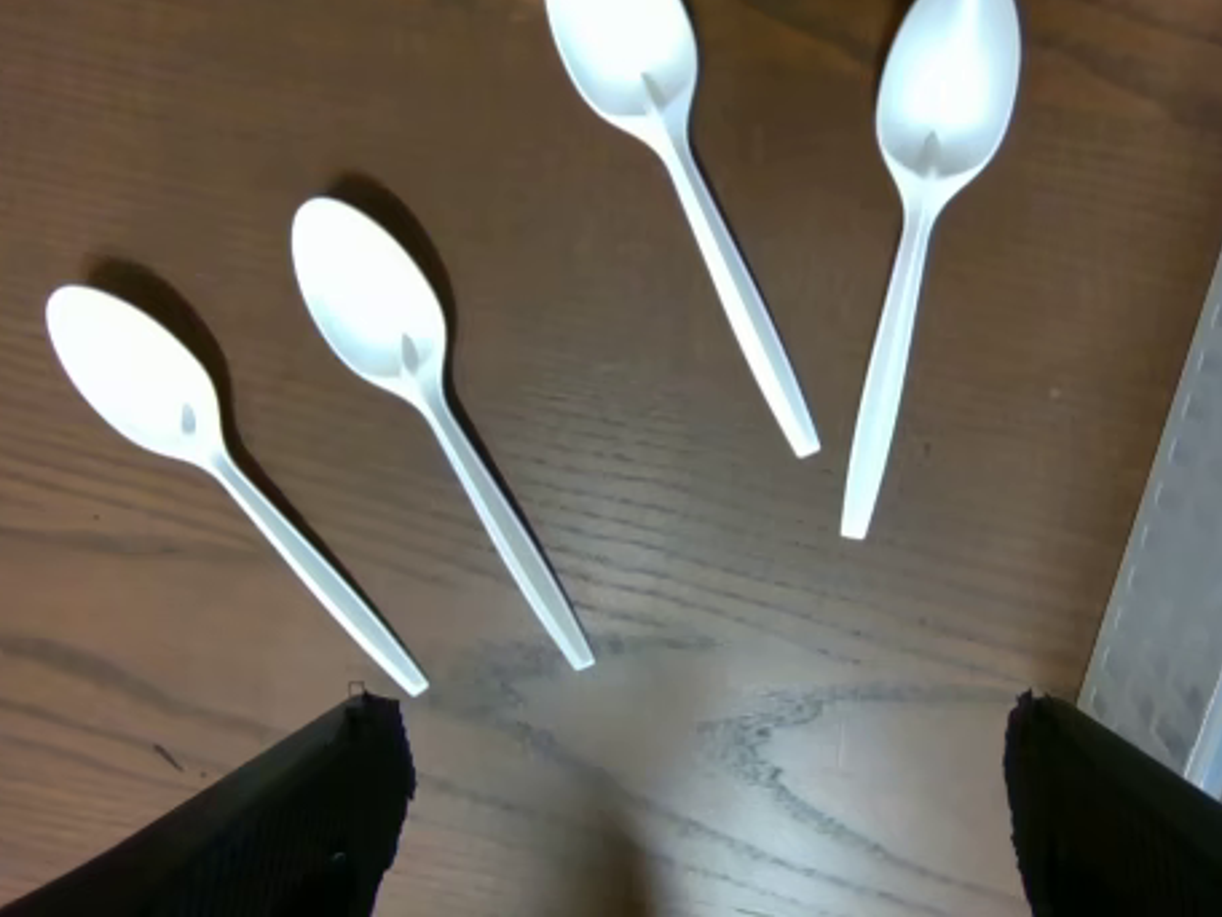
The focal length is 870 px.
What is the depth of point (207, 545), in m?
0.292
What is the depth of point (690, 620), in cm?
28.6
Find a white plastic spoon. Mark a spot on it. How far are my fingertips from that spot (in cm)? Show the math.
Where the fingertips would meet: pixel (686, 744), depth ≈ 9.5 cm
White plastic spoon: pixel (138, 376), depth ≈ 27.2 cm
Forward = object depth - fingertip depth = 27.2 - 9.5 = 17.7 cm
Right of the fingertips ≈ -17.5 cm
Down from the fingertips ≈ -5.3 cm
Straight-line distance = √(forward² + right² + down²) = √(17.7² + (-17.5)² + (-5.3)²) = 25.4 cm
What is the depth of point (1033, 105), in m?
0.251
